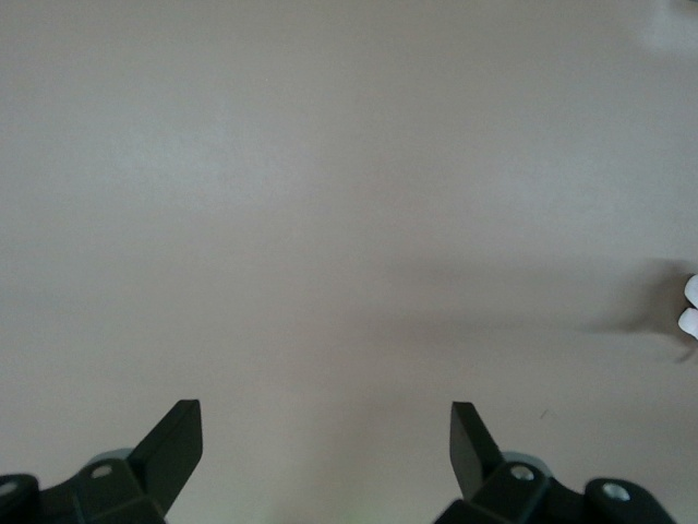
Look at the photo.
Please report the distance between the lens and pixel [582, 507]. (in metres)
0.098 m.
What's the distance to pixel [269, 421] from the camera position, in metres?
0.672 m.
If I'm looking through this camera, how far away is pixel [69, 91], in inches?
23.2 in.
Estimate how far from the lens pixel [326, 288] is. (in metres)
0.645 m.
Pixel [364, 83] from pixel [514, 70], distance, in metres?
0.219 m.
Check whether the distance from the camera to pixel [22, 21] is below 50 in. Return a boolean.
True
